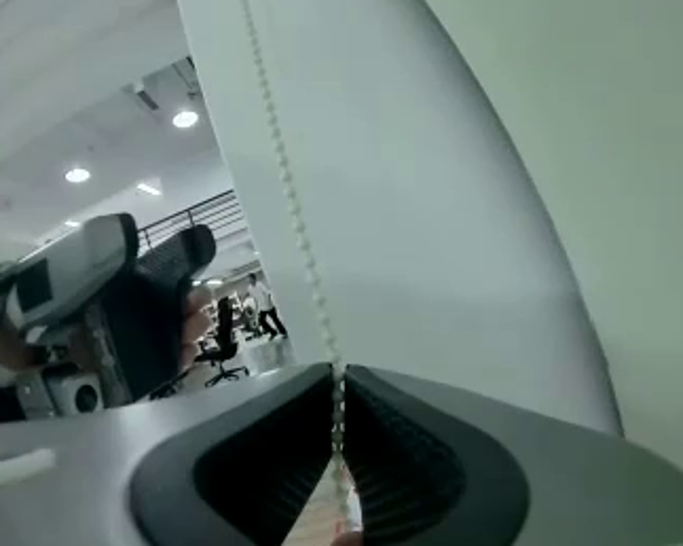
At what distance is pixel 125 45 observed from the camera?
4.317 ft

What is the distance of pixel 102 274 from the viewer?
13.2 cm

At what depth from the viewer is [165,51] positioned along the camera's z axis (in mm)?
1387

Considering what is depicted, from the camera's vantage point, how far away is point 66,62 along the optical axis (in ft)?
4.13

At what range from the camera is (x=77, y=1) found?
3.159 ft

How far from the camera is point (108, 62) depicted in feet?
4.36

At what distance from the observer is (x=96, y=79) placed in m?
1.35

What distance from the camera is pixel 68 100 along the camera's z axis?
134.8cm
